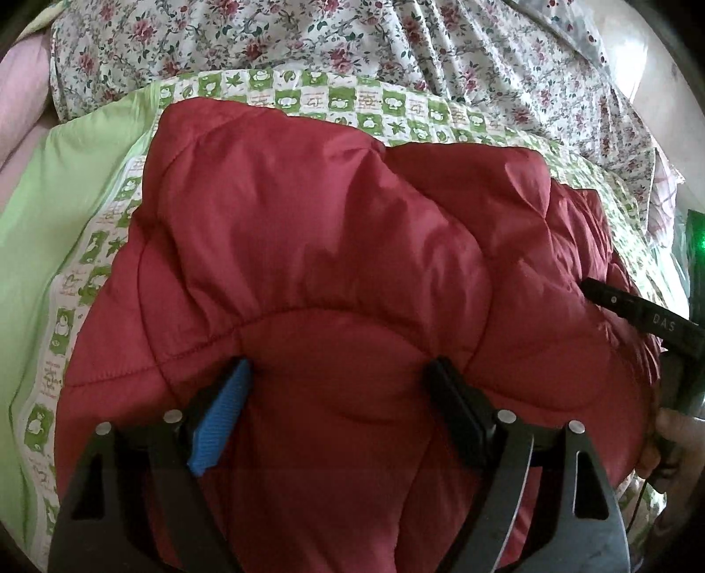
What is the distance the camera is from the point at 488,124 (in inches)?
14.44

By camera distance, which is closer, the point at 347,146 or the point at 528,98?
the point at 347,146

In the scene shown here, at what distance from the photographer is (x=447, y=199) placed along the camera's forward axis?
0.473ft

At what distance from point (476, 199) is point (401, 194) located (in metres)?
0.052

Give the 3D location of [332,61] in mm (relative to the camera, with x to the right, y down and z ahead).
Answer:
(-10, -348, 310)

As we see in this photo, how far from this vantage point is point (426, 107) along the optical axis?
351 millimetres

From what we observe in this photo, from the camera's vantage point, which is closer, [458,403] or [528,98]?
[458,403]

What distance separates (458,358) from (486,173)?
11.4cm

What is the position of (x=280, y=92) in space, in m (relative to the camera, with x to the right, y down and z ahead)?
(-0.086, -0.287, 0.317)

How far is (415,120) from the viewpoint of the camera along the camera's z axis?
351mm

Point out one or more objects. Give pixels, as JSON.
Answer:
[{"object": "floral quilt", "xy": [352, 48]}, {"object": "red quilted padded jacket", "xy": [335, 247]}, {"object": "plain light green cloth", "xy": [48, 220]}]

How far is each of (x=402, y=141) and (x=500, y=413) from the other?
0.367 metres

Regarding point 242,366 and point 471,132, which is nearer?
point 242,366

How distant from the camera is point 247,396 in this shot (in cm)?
10.1

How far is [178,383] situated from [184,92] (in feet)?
1.405

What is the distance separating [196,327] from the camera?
0.102 meters

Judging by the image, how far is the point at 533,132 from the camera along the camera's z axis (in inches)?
16.06

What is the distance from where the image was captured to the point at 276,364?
0.349 feet
